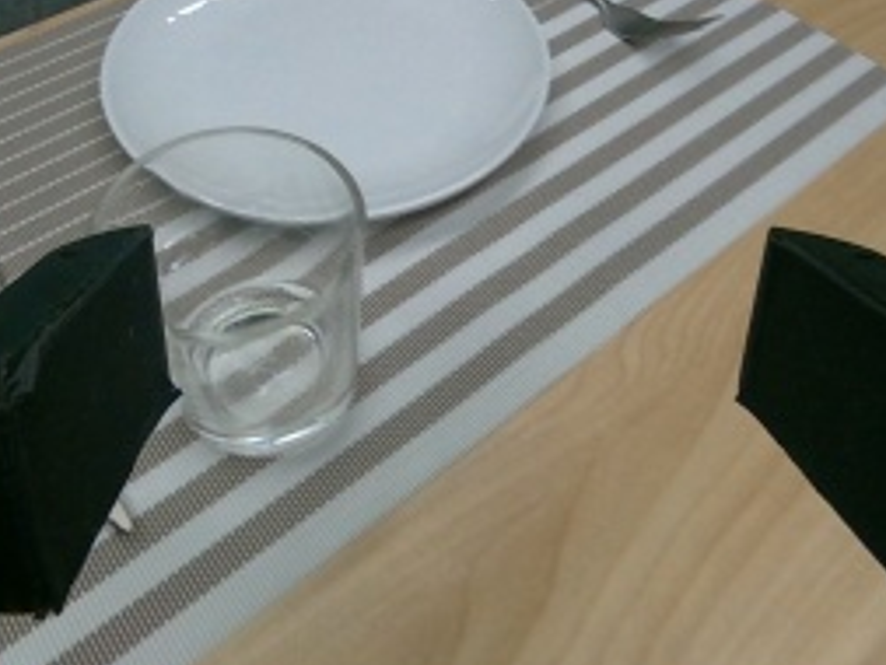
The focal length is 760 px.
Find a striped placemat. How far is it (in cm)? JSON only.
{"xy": [695, 127], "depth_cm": 35.0}
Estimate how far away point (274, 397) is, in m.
0.231
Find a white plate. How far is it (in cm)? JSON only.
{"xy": [341, 36], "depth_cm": 37.5}
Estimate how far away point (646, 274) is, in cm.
30.0
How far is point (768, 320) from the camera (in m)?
0.097
